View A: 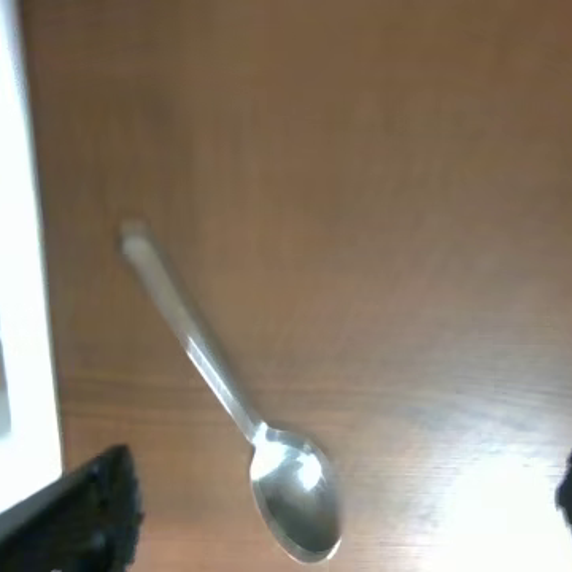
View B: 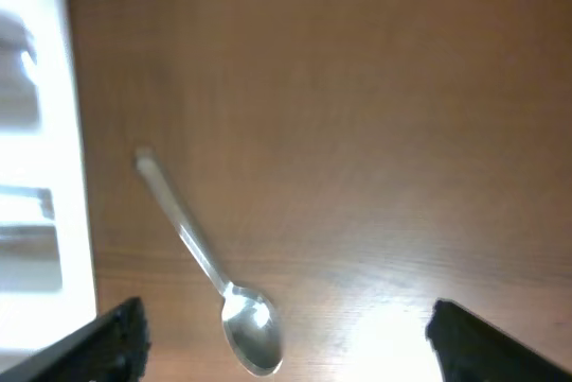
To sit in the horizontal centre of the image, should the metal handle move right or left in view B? right
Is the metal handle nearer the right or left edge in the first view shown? left
